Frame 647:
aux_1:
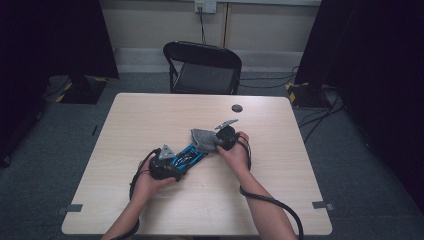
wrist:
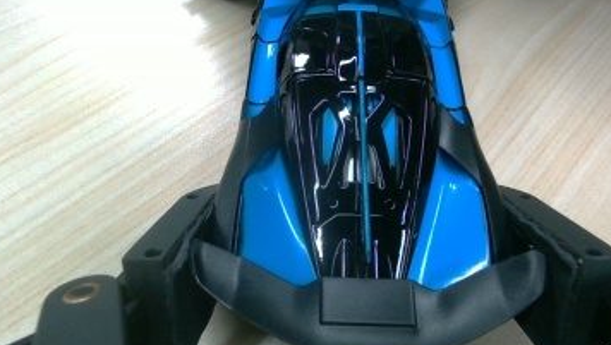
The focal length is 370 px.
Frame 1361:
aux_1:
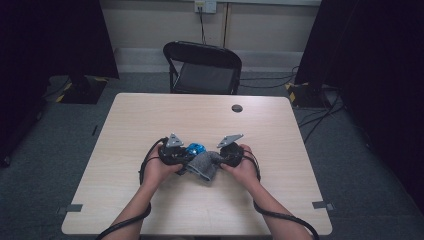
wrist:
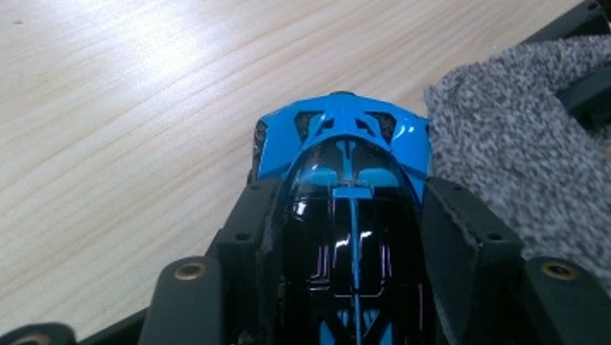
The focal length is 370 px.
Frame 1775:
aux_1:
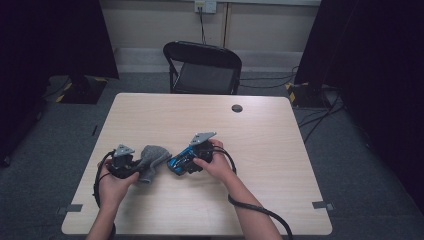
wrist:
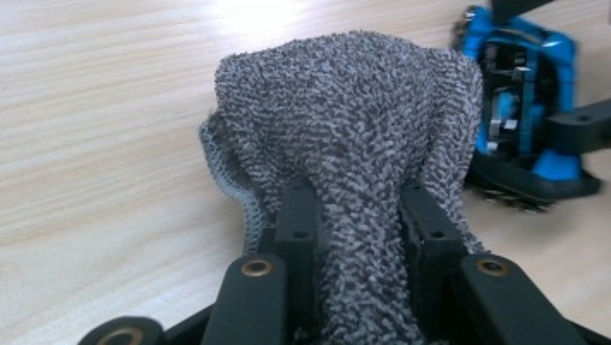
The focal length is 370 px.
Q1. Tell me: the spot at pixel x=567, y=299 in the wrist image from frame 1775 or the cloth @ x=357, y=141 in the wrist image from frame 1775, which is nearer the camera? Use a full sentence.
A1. Between the spot at pixel x=567, y=299 in the wrist image from frame 1775 and the cloth @ x=357, y=141 in the wrist image from frame 1775, the one more in the foreground is the cloth @ x=357, y=141 in the wrist image from frame 1775.

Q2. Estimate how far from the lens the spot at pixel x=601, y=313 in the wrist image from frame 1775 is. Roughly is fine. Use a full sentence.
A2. Along the camera's viewing axis, the spot at pixel x=601, y=313 in the wrist image from frame 1775 is 6 in out.

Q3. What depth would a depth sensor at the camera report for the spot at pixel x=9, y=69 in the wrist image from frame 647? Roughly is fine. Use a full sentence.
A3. The distance between the lens and the spot at pixel x=9, y=69 in the wrist image from frame 647 is 6 in.

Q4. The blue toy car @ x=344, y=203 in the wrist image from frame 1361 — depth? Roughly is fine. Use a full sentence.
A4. Relative to the camera, the blue toy car @ x=344, y=203 in the wrist image from frame 1361 sits at a depth of 4 in.

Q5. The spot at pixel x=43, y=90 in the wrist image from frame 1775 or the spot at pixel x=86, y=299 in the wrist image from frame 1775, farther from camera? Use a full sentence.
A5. Of the spot at pixel x=43, y=90 in the wrist image from frame 1775 and the spot at pixel x=86, y=299 in the wrist image from frame 1775, the one sitting further away is the spot at pixel x=43, y=90 in the wrist image from frame 1775.

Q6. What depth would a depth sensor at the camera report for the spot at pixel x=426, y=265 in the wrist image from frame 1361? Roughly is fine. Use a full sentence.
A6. The camera sees the spot at pixel x=426, y=265 in the wrist image from frame 1361 at a depth of 3 in.

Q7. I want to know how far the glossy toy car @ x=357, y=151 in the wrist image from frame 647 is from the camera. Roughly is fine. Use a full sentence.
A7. The camera is separated from the glossy toy car @ x=357, y=151 in the wrist image from frame 647 by 3 in.

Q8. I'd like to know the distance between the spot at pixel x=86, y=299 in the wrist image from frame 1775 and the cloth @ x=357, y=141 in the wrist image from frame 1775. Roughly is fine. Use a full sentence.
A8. The distance of the spot at pixel x=86, y=299 in the wrist image from frame 1775 from the cloth @ x=357, y=141 in the wrist image from frame 1775 is about 5 in.

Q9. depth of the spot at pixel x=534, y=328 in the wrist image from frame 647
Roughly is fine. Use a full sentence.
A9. The spot at pixel x=534, y=328 in the wrist image from frame 647 sits 3 in from the camera.

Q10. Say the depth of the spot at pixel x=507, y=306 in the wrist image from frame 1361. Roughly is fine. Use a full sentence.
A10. Measured from the camera, the spot at pixel x=507, y=306 in the wrist image from frame 1361 is 3 in away.

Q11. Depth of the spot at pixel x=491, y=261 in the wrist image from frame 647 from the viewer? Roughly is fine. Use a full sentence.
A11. The spot at pixel x=491, y=261 in the wrist image from frame 647 is at a depth of 3 in.

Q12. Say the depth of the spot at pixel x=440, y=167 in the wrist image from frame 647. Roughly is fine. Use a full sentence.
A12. The camera depth at the spot at pixel x=440, y=167 in the wrist image from frame 647 is 3 in.

